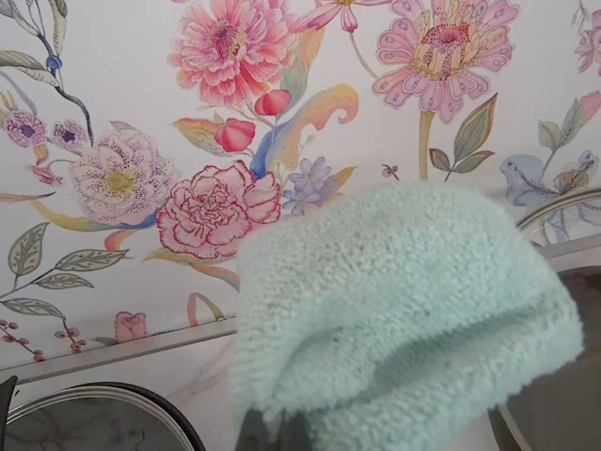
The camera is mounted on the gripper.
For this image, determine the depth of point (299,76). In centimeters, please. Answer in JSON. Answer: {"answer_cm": 40.8}
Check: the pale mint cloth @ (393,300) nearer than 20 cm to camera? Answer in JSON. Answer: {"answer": true}
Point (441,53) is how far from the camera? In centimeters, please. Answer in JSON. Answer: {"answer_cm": 42.5}
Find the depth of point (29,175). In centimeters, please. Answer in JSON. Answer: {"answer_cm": 41.1}
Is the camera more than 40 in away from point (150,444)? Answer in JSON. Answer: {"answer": false}
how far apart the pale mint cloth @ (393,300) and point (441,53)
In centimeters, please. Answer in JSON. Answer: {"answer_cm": 38.5}
